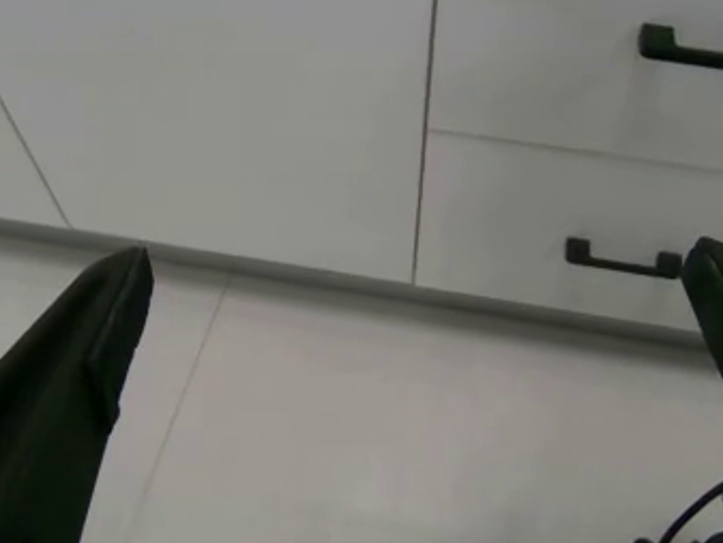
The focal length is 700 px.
Query: How far does the camera sit from the spot at pixel (x=464, y=35)? Give it in centimetres.
Result: It's roughly 50.1 centimetres from the lens.
Query: What is the distance between the camera and the spot at pixel (x=550, y=179)? Give it in centimetres.
Result: That's 58.5 centimetres.
Query: nearer the camera? the spot at pixel (x=352, y=194) or the spot at pixel (x=558, y=65)
Result: That's the spot at pixel (x=558, y=65).
Query: What's the distance to the spot at pixel (x=329, y=194) from the camera position? Give it in centimetres.
Result: About 65.2 centimetres from the camera.
Query: What depth does the camera see the spot at pixel (x=52, y=76) at? Give it in centimetres.
Result: About 61.2 centimetres from the camera.
Query: What's the camera's distance to the spot at pixel (x=385, y=511)? Give it in centimetres.
Result: Close to 68.9 centimetres.
